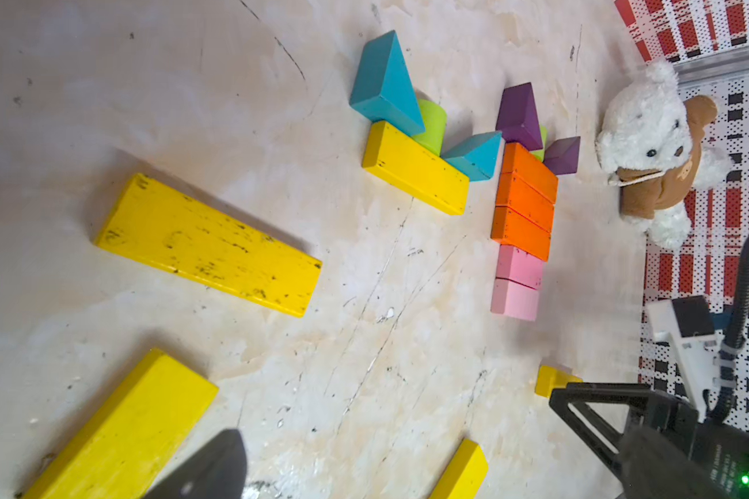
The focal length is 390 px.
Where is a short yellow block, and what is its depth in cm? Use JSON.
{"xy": [394, 159], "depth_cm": 24.6}
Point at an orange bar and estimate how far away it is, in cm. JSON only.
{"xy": [513, 231], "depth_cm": 35.4}
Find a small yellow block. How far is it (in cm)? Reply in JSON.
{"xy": [459, 483], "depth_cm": 30.0}
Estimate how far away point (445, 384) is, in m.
0.31
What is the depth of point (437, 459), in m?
0.30
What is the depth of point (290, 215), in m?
0.21
